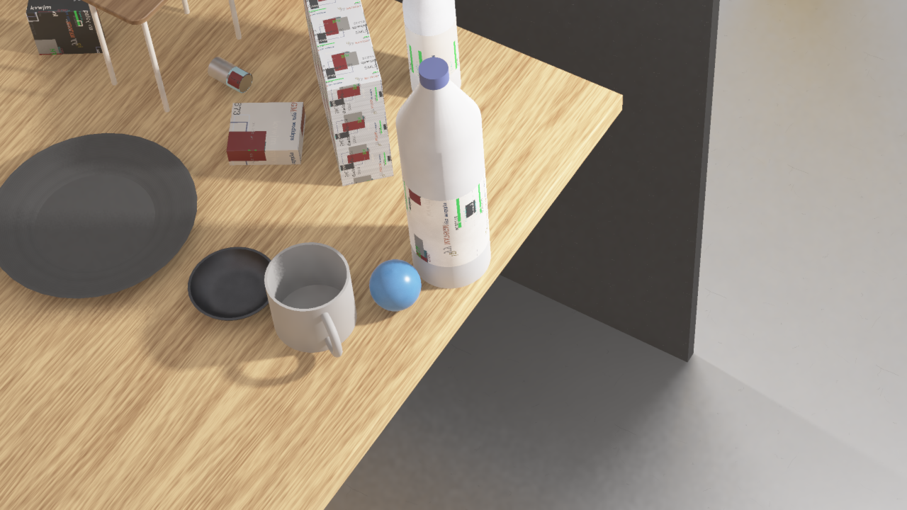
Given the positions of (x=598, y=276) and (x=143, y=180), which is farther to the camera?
(x=598, y=276)

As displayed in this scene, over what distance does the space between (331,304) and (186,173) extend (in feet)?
1.00

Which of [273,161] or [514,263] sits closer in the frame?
[273,161]

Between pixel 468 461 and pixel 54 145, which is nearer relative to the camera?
pixel 54 145

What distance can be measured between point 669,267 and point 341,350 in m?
0.97

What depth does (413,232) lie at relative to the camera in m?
2.08

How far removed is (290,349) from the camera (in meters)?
2.10

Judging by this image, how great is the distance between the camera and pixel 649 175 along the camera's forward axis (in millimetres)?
2757

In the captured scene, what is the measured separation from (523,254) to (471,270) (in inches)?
38.93

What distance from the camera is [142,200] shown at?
223.0cm

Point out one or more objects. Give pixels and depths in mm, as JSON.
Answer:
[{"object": "bowl", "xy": [229, 283], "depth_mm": 2149}, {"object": "plate", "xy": [94, 215], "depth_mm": 2220}]

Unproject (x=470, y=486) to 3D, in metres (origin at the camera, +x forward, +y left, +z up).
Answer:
(2.948, -0.025, -0.355)

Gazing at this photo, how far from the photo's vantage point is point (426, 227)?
2.05 m

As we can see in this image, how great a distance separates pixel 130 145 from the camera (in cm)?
226.6

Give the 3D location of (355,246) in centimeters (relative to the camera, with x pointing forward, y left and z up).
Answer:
(217.6, 11.1, 0.9)

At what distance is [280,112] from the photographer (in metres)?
2.27

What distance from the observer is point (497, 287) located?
10.413 feet

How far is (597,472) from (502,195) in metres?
0.86
